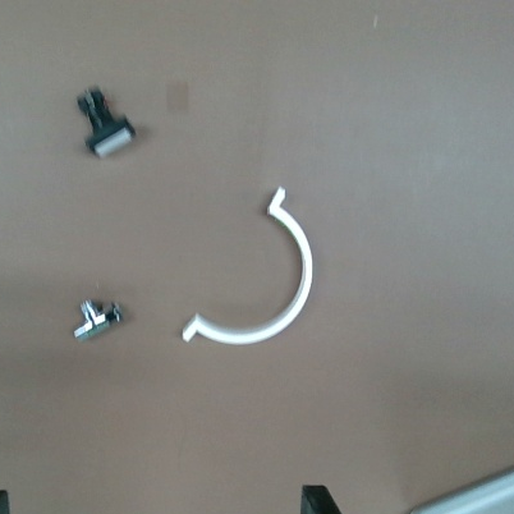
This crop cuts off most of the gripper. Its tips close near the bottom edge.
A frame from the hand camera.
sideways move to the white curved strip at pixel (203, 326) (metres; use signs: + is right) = 0.03
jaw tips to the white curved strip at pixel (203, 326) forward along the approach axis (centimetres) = 40
